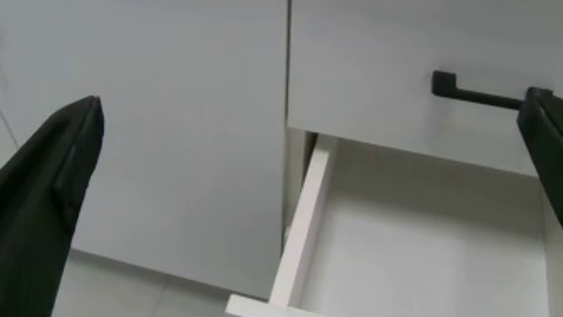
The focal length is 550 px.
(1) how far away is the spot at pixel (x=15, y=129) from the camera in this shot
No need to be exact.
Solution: 0.74 meters
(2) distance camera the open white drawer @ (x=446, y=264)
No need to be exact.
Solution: 0.69 meters
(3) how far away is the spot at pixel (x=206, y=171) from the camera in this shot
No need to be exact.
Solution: 0.69 meters
